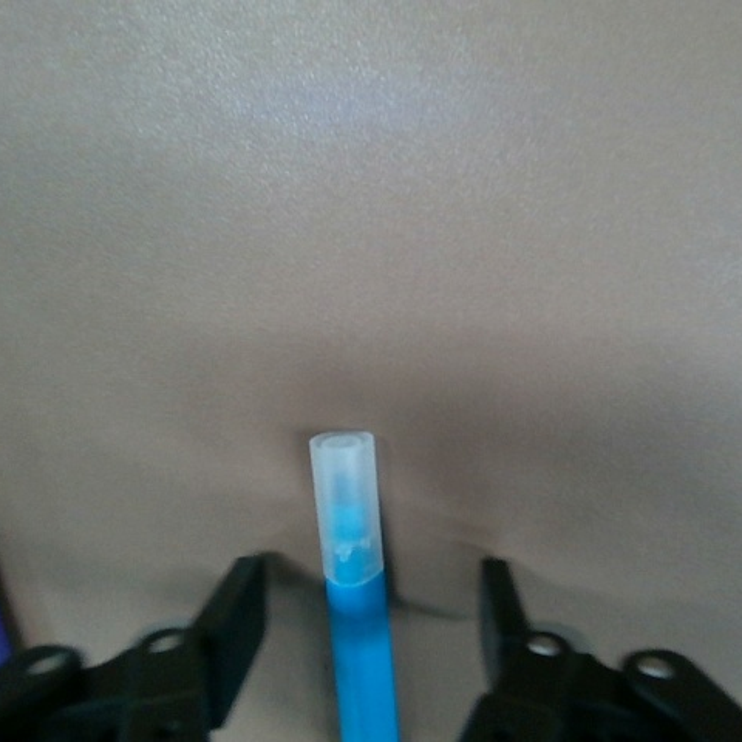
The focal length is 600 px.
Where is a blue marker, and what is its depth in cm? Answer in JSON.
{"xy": [345, 483], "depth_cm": 14.6}
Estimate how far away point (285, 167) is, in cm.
13.7
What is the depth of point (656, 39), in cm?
12.8
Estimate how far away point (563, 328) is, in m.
0.142
